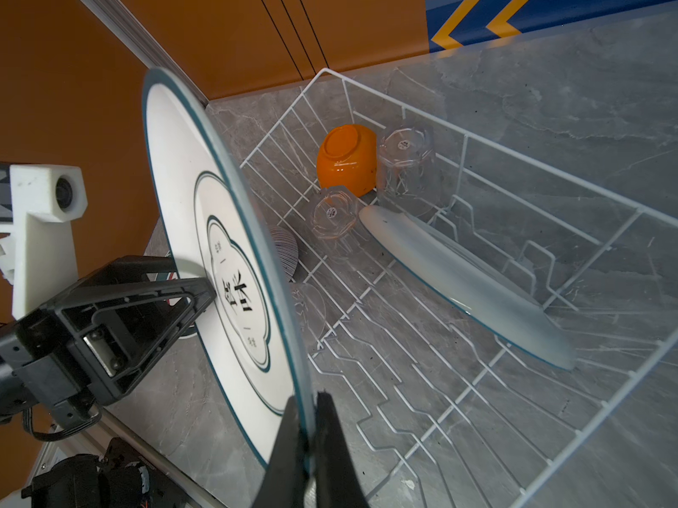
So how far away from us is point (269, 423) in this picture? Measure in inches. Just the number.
5.5

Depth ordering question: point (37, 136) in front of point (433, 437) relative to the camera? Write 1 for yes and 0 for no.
0

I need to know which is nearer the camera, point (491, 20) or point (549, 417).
point (549, 417)

